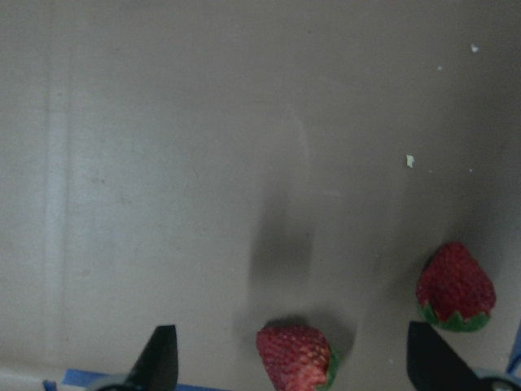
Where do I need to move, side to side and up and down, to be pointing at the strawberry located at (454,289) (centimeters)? 6.9 cm right; 1.9 cm up
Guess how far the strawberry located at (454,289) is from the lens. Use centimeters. Approximately 15.9 cm
